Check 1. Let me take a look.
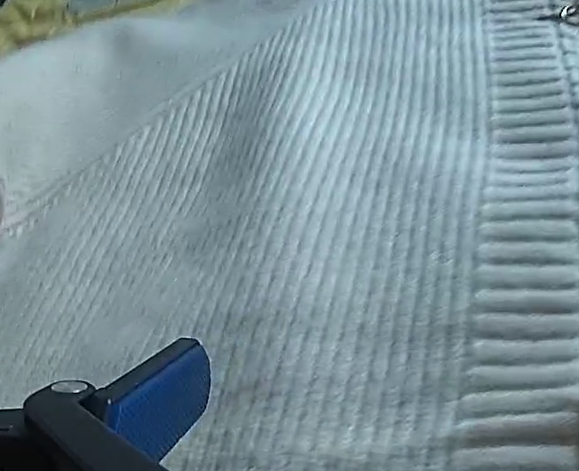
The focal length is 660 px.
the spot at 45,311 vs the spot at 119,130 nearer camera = the spot at 45,311
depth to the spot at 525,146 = 9.0 in
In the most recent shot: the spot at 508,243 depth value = 7.7 in
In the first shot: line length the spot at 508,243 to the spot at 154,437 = 4.9 in
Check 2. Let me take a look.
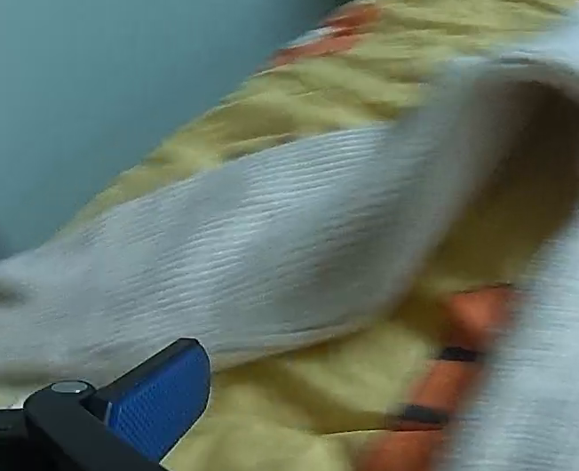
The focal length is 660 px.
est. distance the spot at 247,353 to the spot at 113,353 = 2.3 in
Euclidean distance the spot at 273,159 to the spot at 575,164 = 5.4 in
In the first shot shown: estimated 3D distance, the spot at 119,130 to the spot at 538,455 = 9.2 in
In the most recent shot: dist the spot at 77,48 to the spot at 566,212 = 23.5 in
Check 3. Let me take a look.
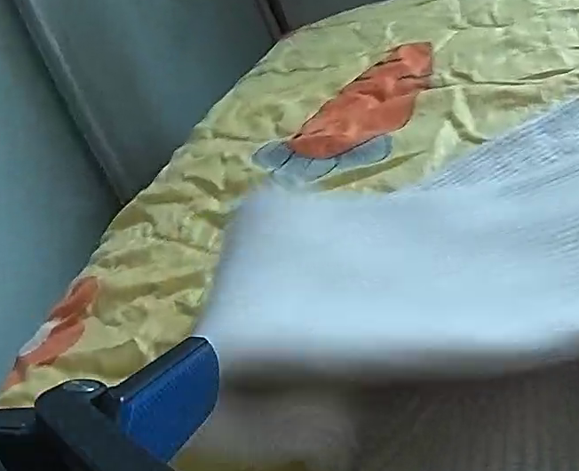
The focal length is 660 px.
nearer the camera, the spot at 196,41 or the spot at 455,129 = the spot at 455,129
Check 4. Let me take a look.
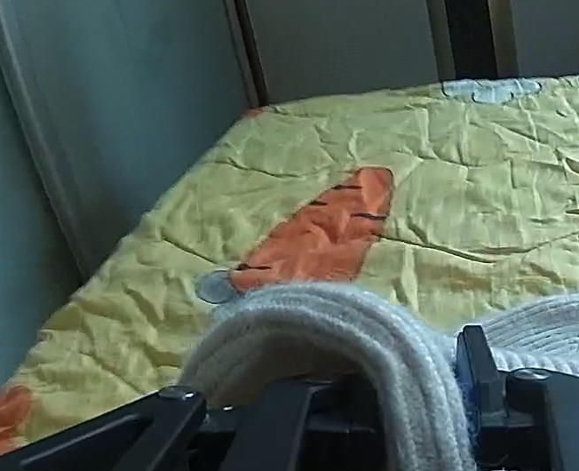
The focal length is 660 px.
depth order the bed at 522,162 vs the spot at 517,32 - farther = the spot at 517,32
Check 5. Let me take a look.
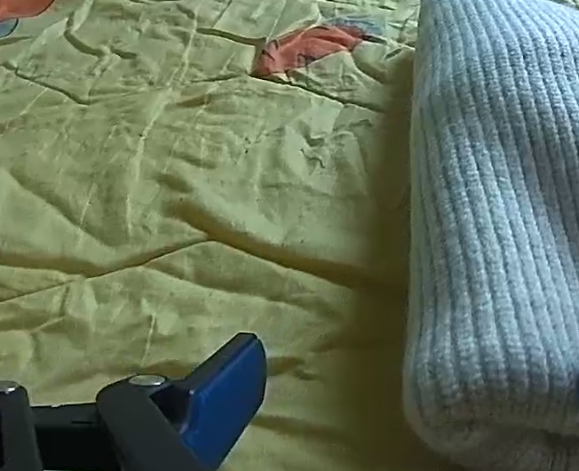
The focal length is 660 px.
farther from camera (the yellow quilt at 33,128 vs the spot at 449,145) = the yellow quilt at 33,128
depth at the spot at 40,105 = 14.2 in
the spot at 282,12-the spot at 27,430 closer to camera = the spot at 27,430
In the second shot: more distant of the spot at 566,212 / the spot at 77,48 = the spot at 77,48
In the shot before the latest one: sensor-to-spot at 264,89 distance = 64.7 in
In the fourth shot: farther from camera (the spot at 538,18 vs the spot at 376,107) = the spot at 538,18
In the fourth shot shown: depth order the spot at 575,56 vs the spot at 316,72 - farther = the spot at 316,72
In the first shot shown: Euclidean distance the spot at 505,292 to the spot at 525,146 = 2.7 in
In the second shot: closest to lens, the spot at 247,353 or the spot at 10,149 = the spot at 247,353
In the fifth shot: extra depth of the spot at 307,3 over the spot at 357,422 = 10.3 in
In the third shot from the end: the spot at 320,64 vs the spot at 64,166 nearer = the spot at 320,64
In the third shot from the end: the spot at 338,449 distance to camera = 7.9 in
